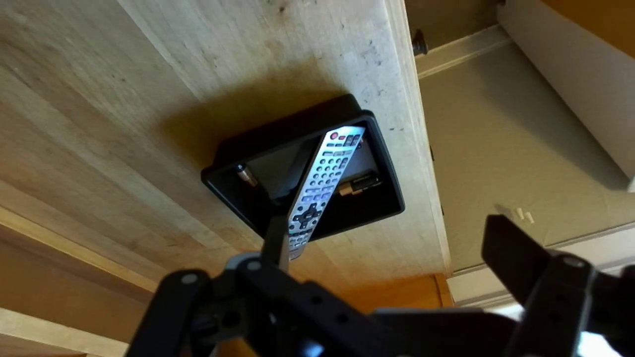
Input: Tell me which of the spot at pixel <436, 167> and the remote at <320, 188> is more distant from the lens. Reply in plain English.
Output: Given the spot at pixel <436, 167> and the remote at <320, 188>, the farther one from the lens is the spot at pixel <436, 167>.
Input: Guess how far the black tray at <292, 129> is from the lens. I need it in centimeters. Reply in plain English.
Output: The camera sees the black tray at <292, 129> at a depth of 32.4 centimeters.
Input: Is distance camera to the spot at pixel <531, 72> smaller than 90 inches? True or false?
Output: true
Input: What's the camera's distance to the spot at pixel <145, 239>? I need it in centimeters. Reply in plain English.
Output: The spot at pixel <145, 239> lies at roughly 47.0 centimeters from the camera.
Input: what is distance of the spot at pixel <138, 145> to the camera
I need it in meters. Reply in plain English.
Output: Looking through the camera, the spot at pixel <138, 145> is about 0.344 meters away.
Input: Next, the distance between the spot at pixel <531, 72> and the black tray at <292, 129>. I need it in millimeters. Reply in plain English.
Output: Straight-line distance, the spot at pixel <531, 72> to the black tray at <292, 129>: 989 millimeters.
